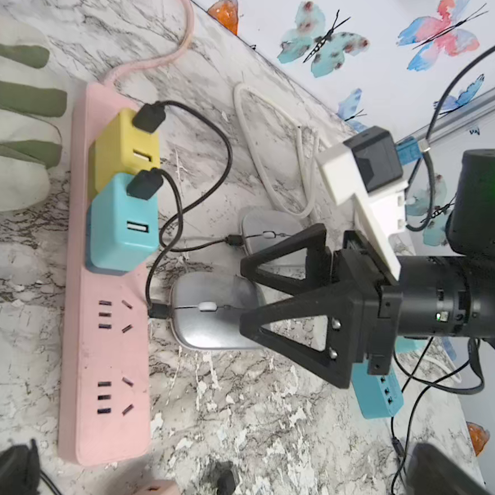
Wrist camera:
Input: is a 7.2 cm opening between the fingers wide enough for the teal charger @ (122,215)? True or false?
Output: True.
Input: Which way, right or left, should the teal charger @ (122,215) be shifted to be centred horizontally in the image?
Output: right
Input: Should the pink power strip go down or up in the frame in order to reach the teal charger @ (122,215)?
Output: up
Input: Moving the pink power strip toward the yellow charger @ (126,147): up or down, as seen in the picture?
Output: up
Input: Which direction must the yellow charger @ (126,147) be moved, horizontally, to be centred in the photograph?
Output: right
